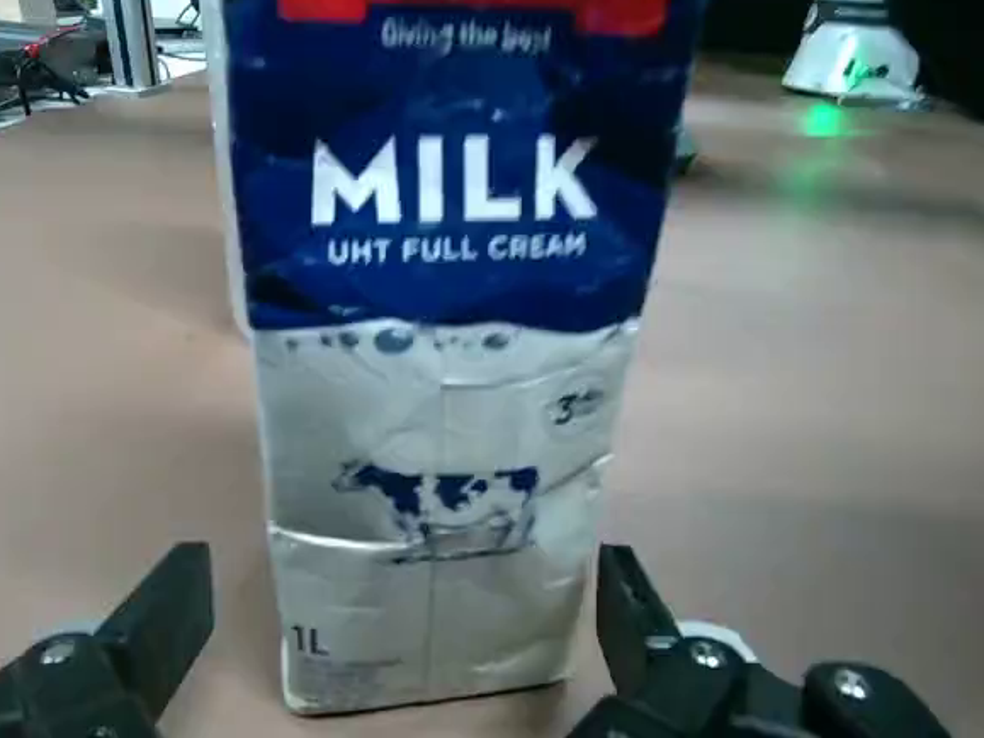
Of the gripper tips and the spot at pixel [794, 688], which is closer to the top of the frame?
The gripper tips
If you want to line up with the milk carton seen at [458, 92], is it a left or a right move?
Right
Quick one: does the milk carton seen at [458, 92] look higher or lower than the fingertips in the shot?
Higher
